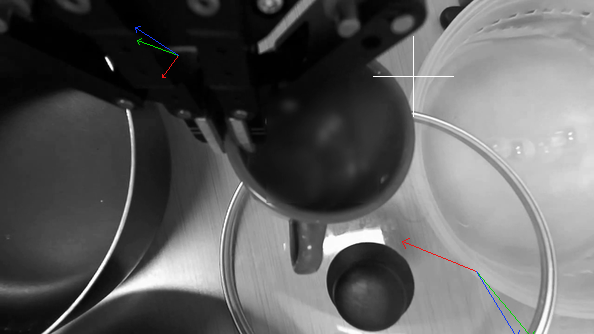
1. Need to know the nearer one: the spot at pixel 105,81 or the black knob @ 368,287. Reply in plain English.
The spot at pixel 105,81 is closer to the camera.
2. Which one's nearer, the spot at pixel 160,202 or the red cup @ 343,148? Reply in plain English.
It's the red cup @ 343,148.
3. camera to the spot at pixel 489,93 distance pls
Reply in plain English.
Approximately 32.6 cm.
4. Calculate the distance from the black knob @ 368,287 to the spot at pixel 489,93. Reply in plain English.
About 22.5 cm.
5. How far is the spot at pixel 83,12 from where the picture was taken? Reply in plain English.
Depth: 7.4 cm.
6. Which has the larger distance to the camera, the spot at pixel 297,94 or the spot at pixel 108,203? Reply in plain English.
The spot at pixel 108,203 is deeper.
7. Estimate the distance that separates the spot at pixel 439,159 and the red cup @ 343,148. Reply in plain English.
The distance is about 15.0 cm.
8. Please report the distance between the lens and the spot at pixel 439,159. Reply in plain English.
31.7 cm.
